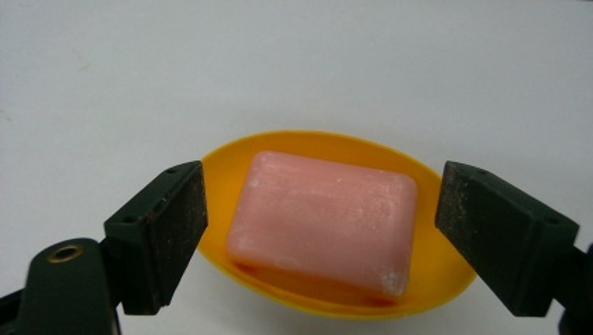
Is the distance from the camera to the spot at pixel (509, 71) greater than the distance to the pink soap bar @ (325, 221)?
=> Yes.
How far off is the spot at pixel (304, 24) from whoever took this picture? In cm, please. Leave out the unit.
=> 25.7
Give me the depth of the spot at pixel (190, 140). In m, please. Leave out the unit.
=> 0.218
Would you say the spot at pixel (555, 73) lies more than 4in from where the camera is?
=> Yes.
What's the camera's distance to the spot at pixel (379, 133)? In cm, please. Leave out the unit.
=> 20.5
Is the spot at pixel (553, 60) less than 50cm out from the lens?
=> Yes.
